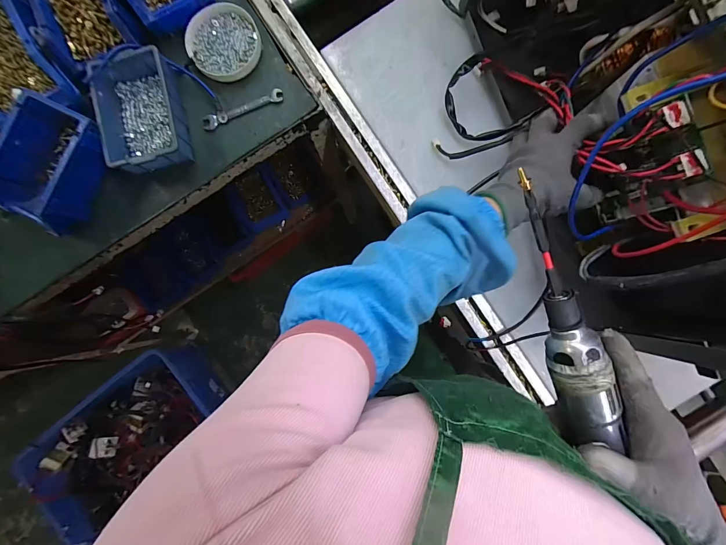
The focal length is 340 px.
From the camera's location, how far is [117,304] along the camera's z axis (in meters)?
0.875

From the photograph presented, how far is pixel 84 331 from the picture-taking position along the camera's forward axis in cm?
77.2

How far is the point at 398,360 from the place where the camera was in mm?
302

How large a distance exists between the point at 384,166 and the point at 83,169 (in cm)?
41.3

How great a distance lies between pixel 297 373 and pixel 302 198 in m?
0.704

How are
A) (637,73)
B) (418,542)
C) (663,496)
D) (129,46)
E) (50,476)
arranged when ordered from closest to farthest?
(418,542) → (663,496) → (637,73) → (129,46) → (50,476)

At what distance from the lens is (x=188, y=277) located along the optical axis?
35.91 inches

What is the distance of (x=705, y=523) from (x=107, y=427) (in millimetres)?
1421

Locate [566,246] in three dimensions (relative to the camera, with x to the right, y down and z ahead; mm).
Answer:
(275, -36, 460)

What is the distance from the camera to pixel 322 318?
10.43 inches

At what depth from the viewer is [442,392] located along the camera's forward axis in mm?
228

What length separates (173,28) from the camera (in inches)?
19.44

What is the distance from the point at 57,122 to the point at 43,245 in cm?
25.0

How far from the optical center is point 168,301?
0.904m

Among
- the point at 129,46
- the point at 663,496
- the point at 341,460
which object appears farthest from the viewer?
the point at 129,46

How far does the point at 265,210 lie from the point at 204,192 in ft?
1.270

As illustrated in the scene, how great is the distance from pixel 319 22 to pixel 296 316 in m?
0.789

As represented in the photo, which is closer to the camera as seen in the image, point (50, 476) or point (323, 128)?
point (323, 128)

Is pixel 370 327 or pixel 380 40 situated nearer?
pixel 370 327

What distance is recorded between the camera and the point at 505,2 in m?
0.468

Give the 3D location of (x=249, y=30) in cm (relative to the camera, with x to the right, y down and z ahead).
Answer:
(-16.6, -35.2, 49.4)

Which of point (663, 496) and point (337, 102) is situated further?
point (337, 102)

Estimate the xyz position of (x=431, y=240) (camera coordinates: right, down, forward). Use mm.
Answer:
(62, -29, 310)
